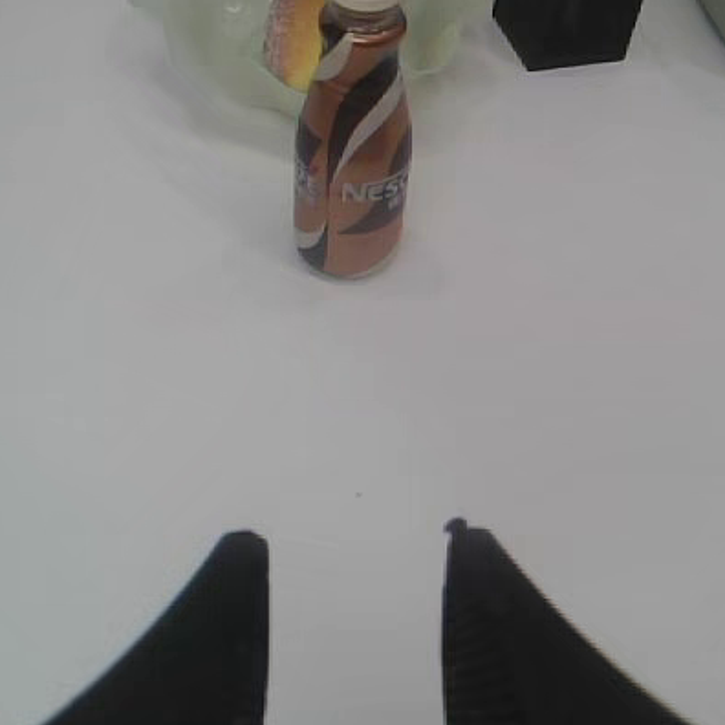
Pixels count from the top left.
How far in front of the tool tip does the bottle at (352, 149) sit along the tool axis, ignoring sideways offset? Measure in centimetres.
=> 32.0
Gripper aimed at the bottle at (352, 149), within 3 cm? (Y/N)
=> Y.
